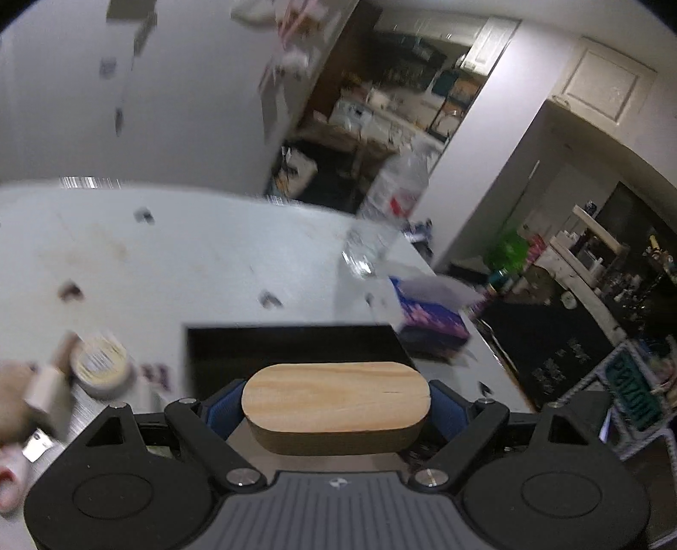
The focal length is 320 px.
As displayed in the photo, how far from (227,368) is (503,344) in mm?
1520

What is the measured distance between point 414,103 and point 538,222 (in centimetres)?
160.2

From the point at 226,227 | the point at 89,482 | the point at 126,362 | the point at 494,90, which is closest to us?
the point at 89,482

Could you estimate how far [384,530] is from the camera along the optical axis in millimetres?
41

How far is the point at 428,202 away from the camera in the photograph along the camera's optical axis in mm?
1832

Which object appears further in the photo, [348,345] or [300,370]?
[348,345]

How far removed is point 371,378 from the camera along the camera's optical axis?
13.2cm

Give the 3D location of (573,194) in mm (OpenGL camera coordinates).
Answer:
(1383, 523, -1476)

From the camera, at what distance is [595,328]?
1.029 metres

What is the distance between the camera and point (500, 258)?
1.662 m

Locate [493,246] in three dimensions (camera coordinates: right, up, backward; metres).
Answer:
(0.924, 0.189, -1.746)

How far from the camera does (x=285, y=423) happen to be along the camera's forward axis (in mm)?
111

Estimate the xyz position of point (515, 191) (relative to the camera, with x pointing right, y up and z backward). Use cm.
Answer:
(96.9, 48.6, -152.8)

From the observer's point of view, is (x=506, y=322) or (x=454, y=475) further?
(x=506, y=322)

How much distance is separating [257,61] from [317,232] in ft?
2.237

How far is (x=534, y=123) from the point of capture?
124.9 cm

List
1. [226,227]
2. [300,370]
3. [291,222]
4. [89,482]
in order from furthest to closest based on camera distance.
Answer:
[291,222]
[226,227]
[300,370]
[89,482]

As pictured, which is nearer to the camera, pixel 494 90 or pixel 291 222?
pixel 291 222

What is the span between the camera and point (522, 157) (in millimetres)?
1383

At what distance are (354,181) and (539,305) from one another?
101.8 centimetres

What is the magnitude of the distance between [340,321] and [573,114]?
4.992 ft

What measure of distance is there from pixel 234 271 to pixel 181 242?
0.277 ft

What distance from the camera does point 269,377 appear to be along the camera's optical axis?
13.0 centimetres
